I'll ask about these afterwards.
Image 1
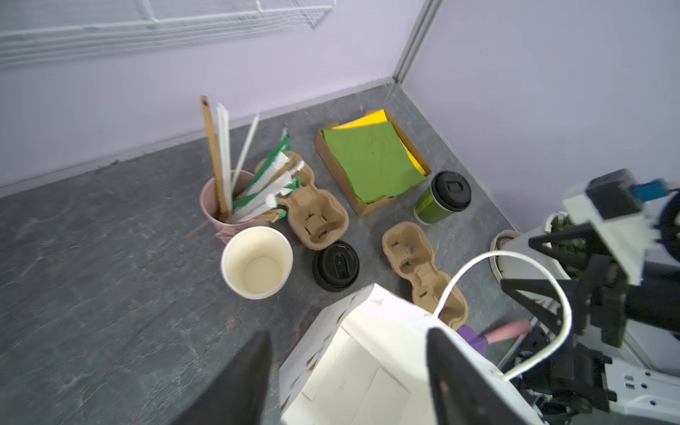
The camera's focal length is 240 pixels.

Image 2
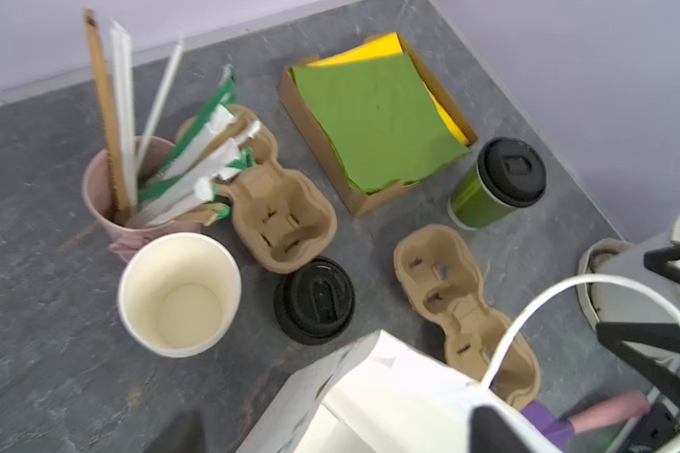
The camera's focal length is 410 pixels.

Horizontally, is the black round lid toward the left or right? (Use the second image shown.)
right
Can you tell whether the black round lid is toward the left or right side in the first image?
right
